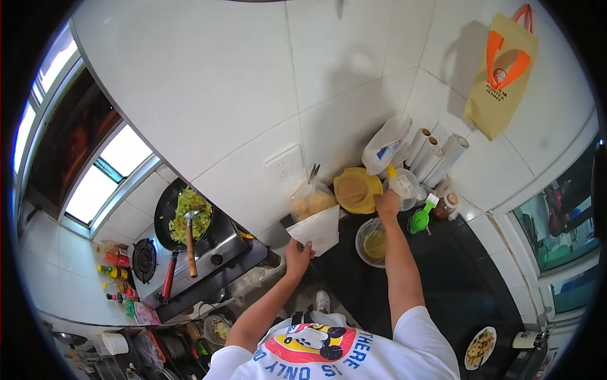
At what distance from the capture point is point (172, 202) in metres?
0.690

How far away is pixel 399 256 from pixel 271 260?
2.981ft

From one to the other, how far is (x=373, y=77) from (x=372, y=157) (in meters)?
0.223

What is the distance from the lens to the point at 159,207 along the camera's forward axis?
26.70 inches

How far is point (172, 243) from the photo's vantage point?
0.642 m

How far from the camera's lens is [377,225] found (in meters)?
0.607

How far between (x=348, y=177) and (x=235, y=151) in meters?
0.388

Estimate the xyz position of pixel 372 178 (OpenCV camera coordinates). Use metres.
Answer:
(0.204, -0.047, 0.614)

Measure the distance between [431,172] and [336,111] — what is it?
1.455 ft

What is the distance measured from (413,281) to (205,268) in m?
0.776

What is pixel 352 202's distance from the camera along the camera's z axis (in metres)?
0.590

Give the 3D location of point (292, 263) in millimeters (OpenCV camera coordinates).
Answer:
(-46, 178, 473)

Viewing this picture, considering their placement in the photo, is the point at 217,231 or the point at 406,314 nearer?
the point at 406,314

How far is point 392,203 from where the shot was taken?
50.7 centimetres

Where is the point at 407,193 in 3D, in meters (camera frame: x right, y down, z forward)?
(0.329, 0.001, 0.602)

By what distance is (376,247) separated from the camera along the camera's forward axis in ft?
2.156

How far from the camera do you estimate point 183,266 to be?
0.680m

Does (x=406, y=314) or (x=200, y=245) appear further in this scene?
(x=200, y=245)

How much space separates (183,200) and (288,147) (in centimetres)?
64.4

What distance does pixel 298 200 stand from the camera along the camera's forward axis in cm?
57.6
